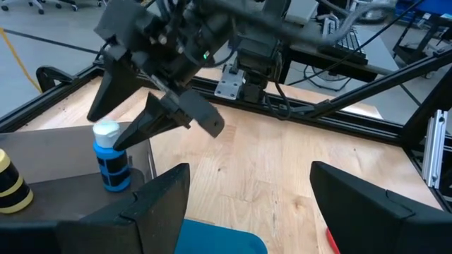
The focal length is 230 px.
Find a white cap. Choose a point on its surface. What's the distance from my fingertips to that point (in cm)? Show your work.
Where the fingertips would meet: at (249, 169), depth ≈ 11.0 cm
White cap: at (106, 128), depth ≈ 25.6 cm
Ahead = object depth - fingertip depth = 25.6 - 11.0 = 14.6 cm
Right of the fingertips ≈ -14.7 cm
Down from the fingertips ≈ -2.1 cm
Total distance = √(ahead² + right² + down²) = √(14.6² + (-14.7)² + (-2.1)²) = 20.8 cm
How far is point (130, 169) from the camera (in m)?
0.340
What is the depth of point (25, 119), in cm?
38.0
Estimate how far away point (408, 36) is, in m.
3.975
